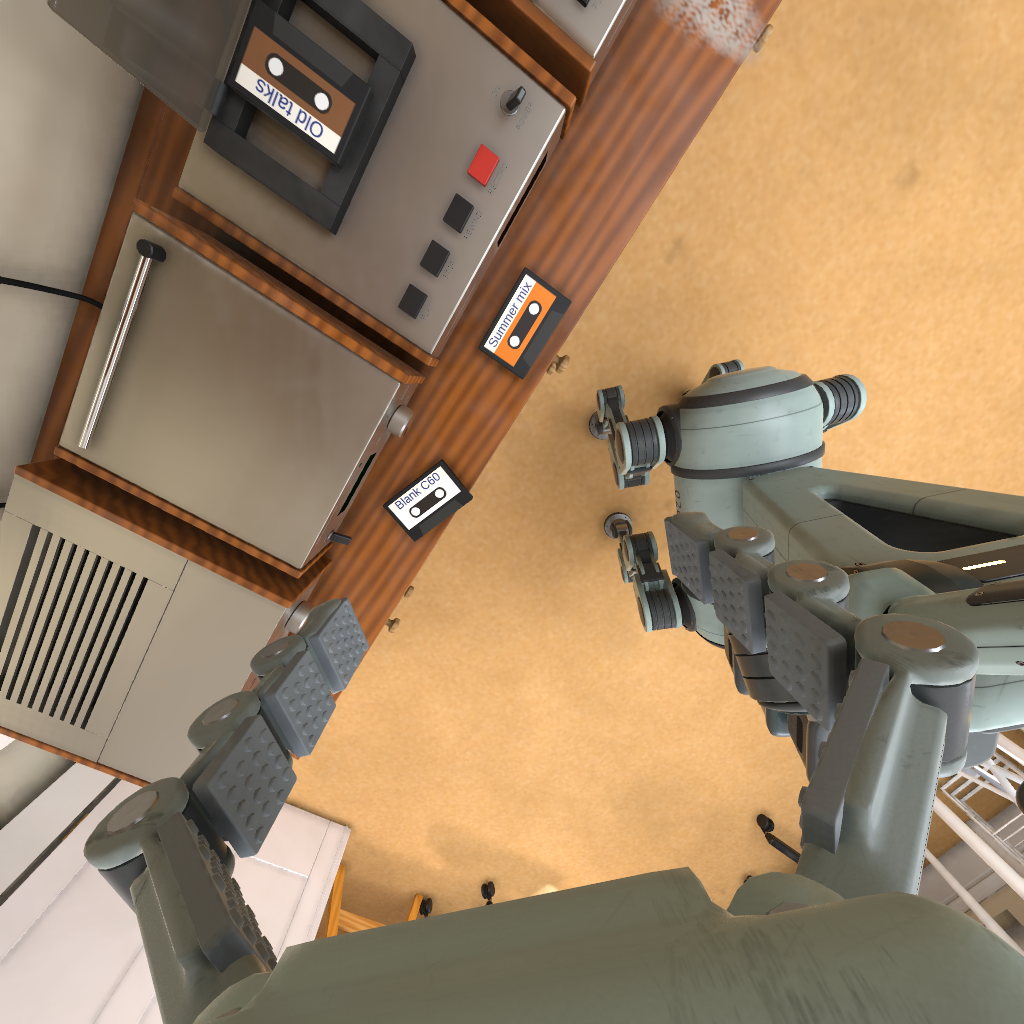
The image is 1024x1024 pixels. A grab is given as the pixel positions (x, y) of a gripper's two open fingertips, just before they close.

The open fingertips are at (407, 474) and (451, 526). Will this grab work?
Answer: Yes

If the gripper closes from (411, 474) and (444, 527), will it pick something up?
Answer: Yes

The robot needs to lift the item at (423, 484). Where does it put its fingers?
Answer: [[405, 475], [449, 526]]

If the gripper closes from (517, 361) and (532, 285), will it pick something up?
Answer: No

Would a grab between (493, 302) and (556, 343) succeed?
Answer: Yes

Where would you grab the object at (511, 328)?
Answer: [[491, 302], [555, 348]]

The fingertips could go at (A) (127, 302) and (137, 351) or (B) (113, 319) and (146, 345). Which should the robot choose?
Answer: B

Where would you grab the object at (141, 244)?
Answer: [[105, 343], [139, 362]]

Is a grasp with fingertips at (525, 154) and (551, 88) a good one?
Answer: No

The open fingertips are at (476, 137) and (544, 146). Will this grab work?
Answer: No

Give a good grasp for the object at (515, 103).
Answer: [[492, 72], [536, 136]]

